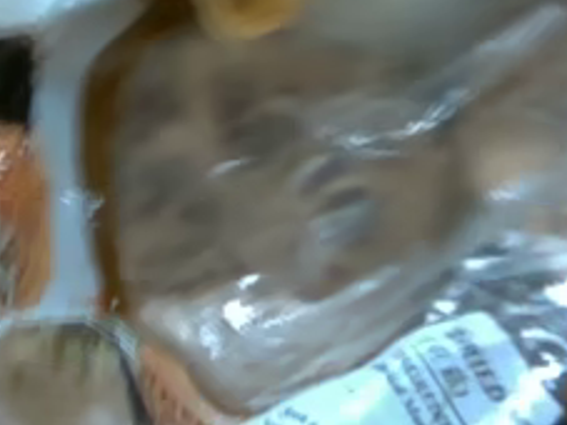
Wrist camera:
depth to the point at [383, 178] = 102 mm
the point at [355, 403] camera range = 102 mm
viewer distance to the point at [281, 28] = 100 mm
